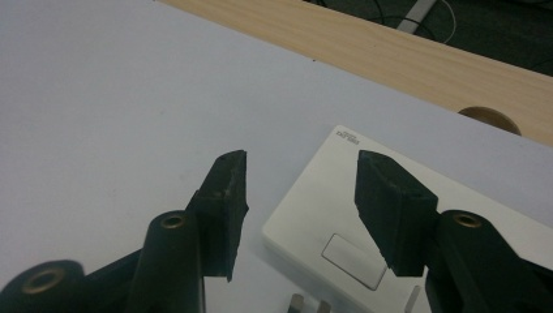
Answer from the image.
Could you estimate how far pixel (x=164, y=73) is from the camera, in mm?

252 mm

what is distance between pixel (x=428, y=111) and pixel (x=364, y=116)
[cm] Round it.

5 cm

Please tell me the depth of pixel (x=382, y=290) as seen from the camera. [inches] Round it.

5 in

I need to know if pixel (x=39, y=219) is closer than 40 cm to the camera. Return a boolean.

True

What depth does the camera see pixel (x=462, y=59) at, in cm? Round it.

26 cm

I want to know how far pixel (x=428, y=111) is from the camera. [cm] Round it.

21 cm

